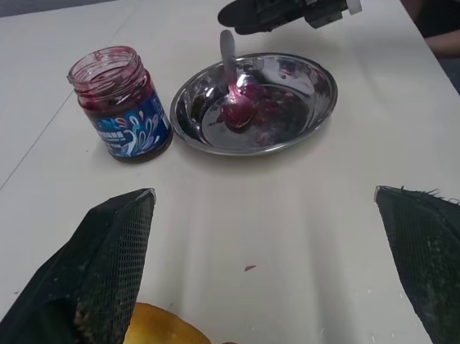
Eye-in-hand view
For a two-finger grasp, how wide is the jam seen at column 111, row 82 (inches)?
2.0 in.
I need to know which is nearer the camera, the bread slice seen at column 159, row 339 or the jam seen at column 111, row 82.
The bread slice.
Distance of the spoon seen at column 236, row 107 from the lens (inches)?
11.2 in.
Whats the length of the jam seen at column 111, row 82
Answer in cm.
8.8 cm.
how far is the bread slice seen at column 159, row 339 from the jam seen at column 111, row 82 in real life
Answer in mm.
165 mm.
